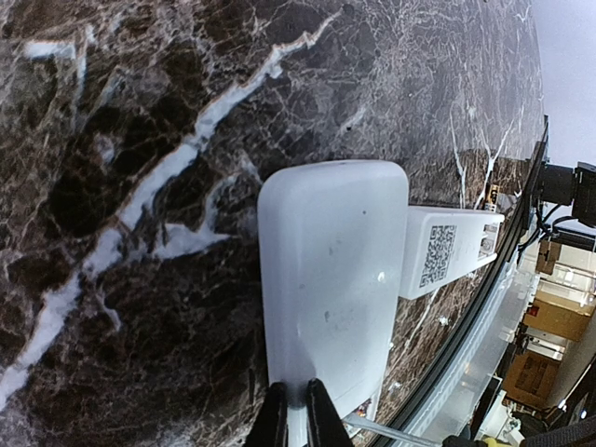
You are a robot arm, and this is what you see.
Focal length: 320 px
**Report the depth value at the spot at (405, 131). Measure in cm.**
12.7

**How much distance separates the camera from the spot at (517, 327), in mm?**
701

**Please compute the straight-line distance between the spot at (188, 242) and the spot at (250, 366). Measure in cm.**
4.9

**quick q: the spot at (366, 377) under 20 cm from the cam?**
yep

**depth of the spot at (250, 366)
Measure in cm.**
9.8

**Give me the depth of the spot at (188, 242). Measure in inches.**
3.0

